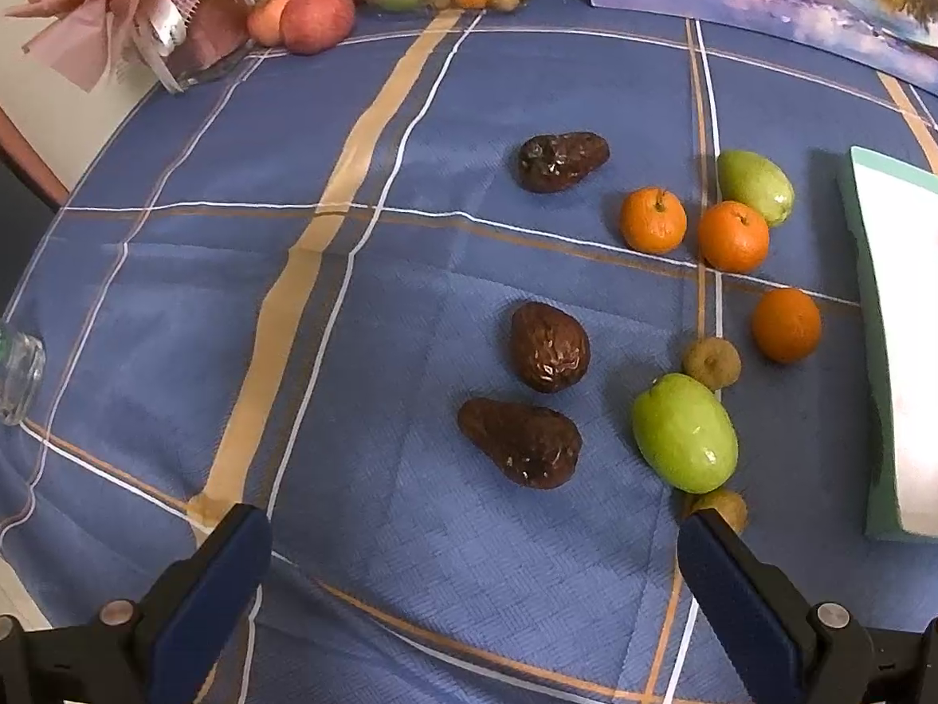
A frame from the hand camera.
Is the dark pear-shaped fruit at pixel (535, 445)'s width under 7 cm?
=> Yes
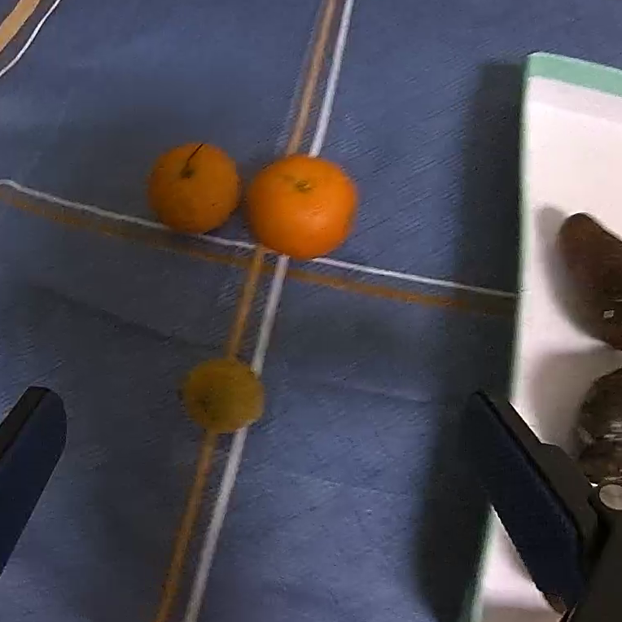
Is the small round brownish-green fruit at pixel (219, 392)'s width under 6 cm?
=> Yes
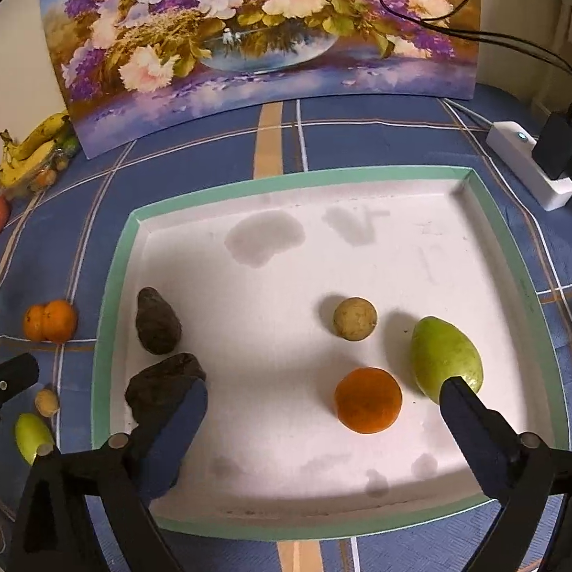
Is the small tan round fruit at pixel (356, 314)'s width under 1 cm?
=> No
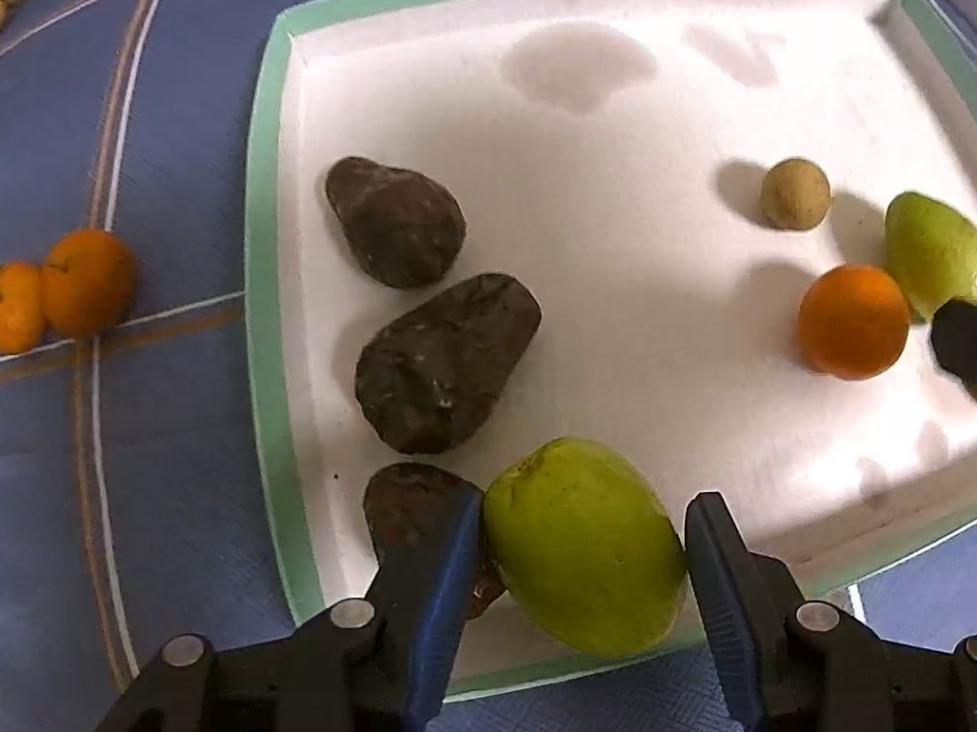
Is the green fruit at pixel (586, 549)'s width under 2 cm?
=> No
